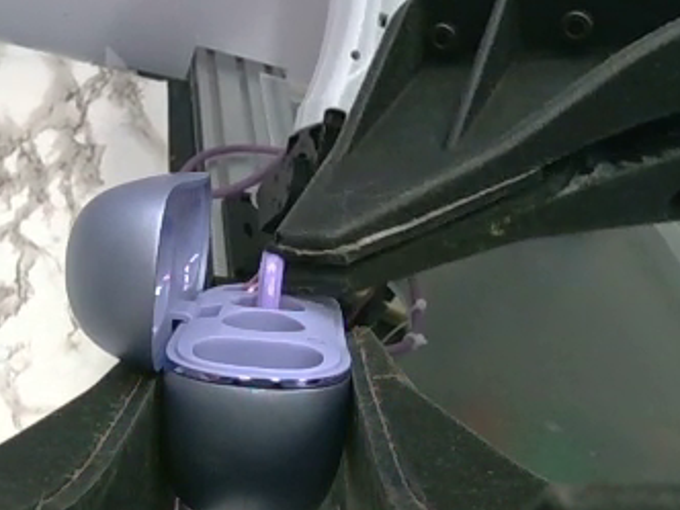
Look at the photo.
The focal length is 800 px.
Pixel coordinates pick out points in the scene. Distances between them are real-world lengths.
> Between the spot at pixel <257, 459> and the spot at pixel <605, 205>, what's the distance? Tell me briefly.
Approximately 88 mm.
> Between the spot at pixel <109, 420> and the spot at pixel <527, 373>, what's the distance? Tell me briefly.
Approximately 546 mm.
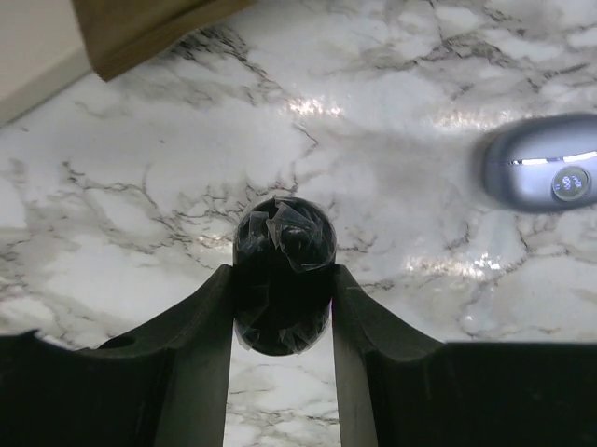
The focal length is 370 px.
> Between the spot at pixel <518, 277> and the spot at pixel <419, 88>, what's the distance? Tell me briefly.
Approximately 122 mm.
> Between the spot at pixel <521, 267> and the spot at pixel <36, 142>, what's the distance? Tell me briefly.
Approximately 304 mm.
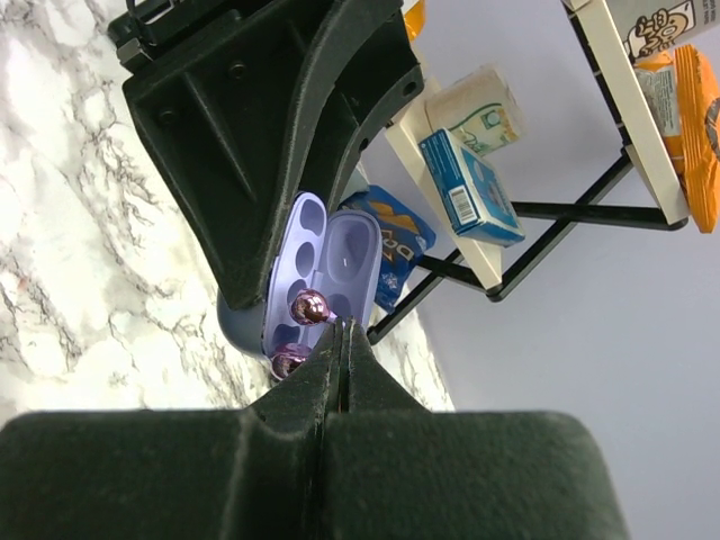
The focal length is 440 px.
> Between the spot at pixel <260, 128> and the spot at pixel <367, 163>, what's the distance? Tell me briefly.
Approximately 757 mm.
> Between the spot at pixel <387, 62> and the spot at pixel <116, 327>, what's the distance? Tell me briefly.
Approximately 335 mm.
